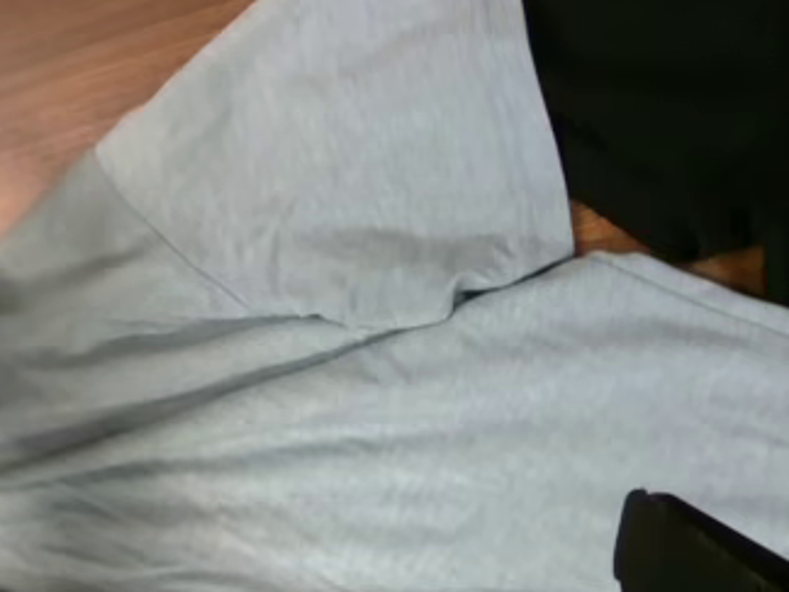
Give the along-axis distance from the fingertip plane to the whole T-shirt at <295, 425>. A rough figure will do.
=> 9in
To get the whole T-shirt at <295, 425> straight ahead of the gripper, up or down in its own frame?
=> down
